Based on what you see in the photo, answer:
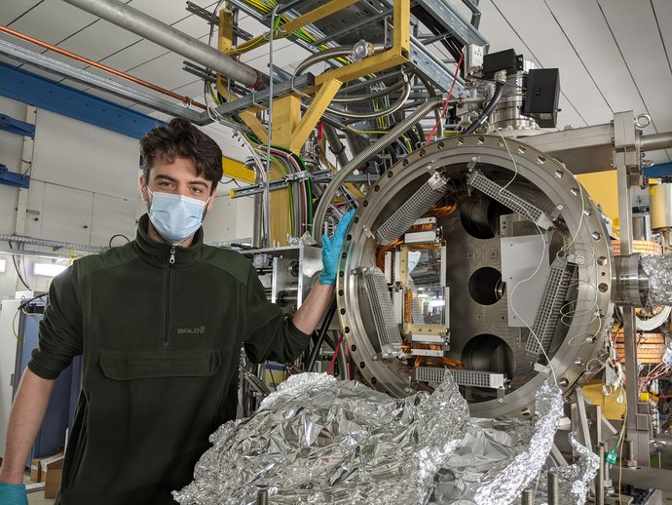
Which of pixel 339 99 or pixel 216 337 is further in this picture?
pixel 339 99

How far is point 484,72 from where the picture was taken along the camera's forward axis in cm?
137

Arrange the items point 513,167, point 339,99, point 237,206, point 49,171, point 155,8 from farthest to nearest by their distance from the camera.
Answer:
point 237,206 > point 49,171 > point 155,8 > point 339,99 > point 513,167

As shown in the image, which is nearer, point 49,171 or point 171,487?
point 171,487

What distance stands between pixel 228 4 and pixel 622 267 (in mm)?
1668

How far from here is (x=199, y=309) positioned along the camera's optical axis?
1.32m

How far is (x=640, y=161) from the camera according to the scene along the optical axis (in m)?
1.18

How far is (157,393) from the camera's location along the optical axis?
125cm

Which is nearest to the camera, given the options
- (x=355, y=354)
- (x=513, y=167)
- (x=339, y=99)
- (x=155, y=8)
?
(x=513, y=167)

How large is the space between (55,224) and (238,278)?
12.8 feet

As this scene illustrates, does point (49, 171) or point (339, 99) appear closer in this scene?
point (339, 99)

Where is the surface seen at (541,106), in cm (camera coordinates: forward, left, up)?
(133, -54, 38)

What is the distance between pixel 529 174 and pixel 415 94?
124 cm

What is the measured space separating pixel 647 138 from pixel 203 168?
3.56ft

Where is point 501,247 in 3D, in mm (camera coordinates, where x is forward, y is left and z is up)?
(1310, -426, 14)

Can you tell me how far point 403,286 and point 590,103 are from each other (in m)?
3.87

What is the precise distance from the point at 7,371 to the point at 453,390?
387cm

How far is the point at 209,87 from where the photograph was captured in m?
2.05

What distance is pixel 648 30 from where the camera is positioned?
3.42 m

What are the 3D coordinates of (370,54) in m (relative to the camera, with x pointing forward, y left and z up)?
(1.54, -0.11, 0.60)

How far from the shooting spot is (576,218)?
1069mm

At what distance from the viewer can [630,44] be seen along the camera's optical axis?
3.58 meters

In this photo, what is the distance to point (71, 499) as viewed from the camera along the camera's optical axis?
1.19 meters
